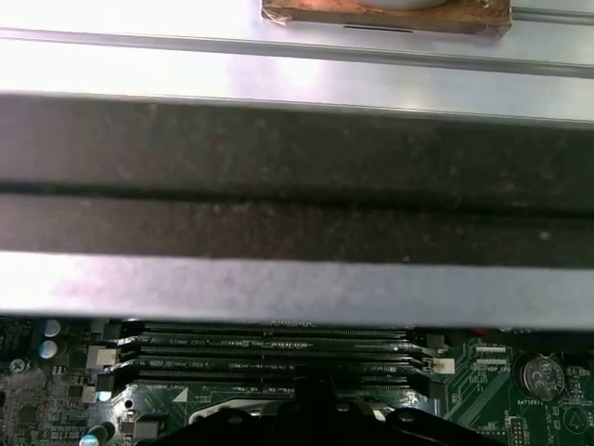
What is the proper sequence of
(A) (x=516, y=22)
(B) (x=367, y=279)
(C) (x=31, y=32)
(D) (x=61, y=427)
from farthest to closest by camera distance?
(A) (x=516, y=22) > (C) (x=31, y=32) > (D) (x=61, y=427) > (B) (x=367, y=279)

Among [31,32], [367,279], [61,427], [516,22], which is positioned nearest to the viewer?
[367,279]

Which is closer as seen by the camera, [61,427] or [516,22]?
[61,427]

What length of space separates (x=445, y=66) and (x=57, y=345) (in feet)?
0.864

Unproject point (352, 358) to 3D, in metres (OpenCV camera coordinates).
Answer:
(0.026, 0.061, 0.171)

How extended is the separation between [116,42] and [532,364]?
0.286m

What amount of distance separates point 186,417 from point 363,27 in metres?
0.241

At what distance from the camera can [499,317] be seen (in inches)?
1.26

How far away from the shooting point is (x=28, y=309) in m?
0.030

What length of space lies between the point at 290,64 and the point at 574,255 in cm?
21.9

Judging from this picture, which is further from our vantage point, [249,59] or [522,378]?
[249,59]

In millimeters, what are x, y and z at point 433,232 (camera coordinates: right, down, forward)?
(12, 0, 32)

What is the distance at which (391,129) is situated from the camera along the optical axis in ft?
0.106

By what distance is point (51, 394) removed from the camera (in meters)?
0.162

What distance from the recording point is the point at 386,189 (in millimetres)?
32

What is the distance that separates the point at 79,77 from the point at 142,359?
166mm

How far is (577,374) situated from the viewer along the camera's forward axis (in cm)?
17.9

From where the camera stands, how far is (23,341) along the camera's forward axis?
0.166 meters

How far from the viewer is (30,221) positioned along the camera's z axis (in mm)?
30

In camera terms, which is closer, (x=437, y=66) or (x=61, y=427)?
(x=61, y=427)

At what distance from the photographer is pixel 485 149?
32 mm

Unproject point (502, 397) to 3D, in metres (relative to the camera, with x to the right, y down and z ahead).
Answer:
(0.099, 0.081, 0.174)

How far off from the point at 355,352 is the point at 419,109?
151 mm
